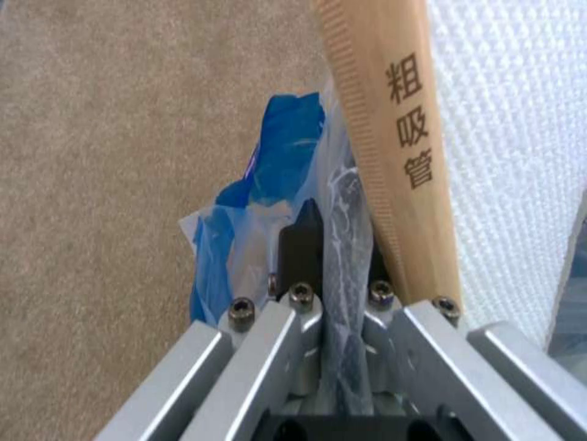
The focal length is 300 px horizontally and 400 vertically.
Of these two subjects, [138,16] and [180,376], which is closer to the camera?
[180,376]

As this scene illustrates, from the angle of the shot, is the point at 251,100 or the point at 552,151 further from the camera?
the point at 251,100

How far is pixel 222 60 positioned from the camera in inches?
20.26

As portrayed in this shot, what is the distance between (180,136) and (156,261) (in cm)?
14.9

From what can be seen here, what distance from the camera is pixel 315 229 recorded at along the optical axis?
0.121 m

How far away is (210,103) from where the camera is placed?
1.563 feet

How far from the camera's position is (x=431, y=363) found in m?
0.075

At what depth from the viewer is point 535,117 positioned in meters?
0.115

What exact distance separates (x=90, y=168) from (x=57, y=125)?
0.072 metres

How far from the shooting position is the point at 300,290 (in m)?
0.103

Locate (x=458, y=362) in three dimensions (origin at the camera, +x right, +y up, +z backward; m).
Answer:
(0.039, -0.025, -0.069)

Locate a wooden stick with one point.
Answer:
(392, 154)

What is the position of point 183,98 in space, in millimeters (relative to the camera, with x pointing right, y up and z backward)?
(-171, 146, -467)

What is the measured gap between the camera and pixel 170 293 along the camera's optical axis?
1.199 feet

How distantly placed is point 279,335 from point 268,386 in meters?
0.010

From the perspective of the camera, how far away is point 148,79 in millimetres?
463

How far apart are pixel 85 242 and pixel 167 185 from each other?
0.111 m
